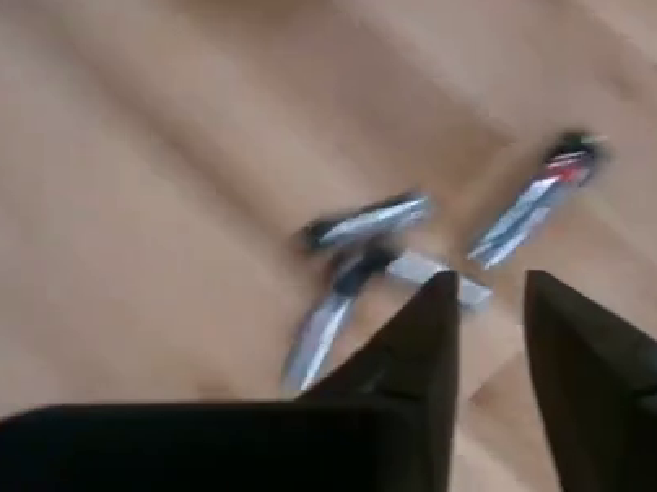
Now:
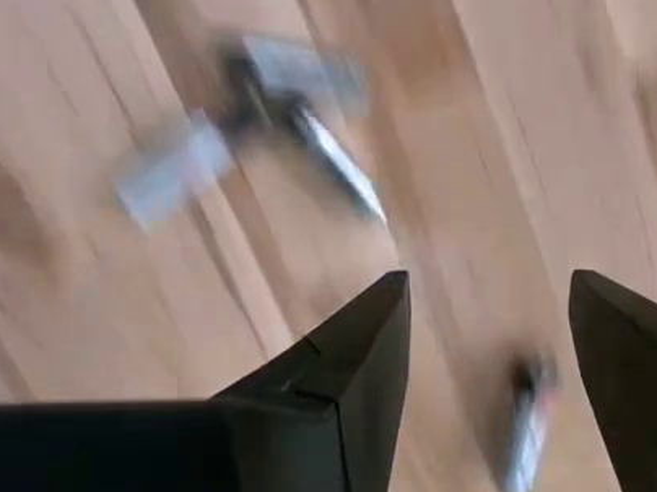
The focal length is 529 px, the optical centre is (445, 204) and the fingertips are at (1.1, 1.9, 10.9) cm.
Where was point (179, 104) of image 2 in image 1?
[306, 303]
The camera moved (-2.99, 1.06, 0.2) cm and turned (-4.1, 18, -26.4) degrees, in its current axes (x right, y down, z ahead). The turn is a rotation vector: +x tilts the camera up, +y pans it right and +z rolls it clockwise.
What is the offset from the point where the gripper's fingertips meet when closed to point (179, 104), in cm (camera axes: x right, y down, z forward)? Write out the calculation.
In image 1: (306, 303)
Lens distortion: small
Corrected for the turn = (306, 303) rotated by (4.1, -18, 26.4) degrees = (86, 153)
Shift in x = 86 − 179 = -93 px
Pixels from centre = 86 − 445 = -359 px
Depth = (focal length × move right − pixels from centre × move ahead) ÷ shift = (529 × (-2.99) − (-359) × 0.2) ÷ (-93) = (-1581.71 − (-71.8)) ÷ (-93) = -1509.91 ÷ (-93) = 16.2 cm
Right of the camera = (x − centre x) × depth ÷ focal length = (179 − 445) × 16.2 ÷ 529 = -8.1 cm
Down from the camera = (y − centre y) × depth ÷ focal length = (104 − 204) × 16.2 ÷ 529 = -3.1 cm
From the fingertips = (right, down, depth) − fingertips = (-8.1, -3.1, 16.2) − (1.1, 1.9, 10.9) = (-9.2, -5.0, 5.3) cm
Between the fingers? no
